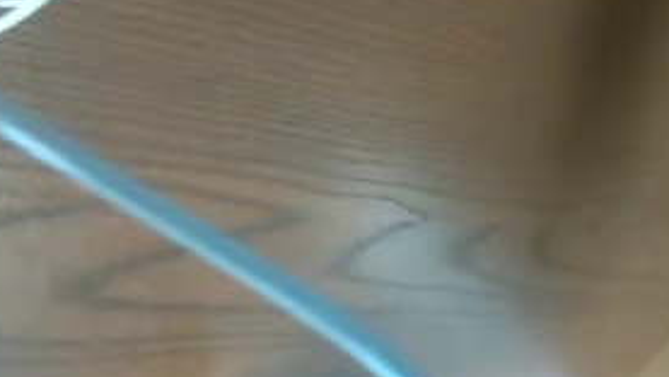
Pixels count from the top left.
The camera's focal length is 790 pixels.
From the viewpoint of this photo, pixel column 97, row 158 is 29.4 cm away.
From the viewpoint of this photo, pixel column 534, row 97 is 41.7 cm away.
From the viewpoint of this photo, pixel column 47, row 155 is 28.1 cm away.
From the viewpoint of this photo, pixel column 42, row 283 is 32.0 cm away.
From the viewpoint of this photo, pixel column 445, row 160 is 41.2 cm away.
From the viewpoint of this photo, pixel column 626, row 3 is 40.6 cm away.
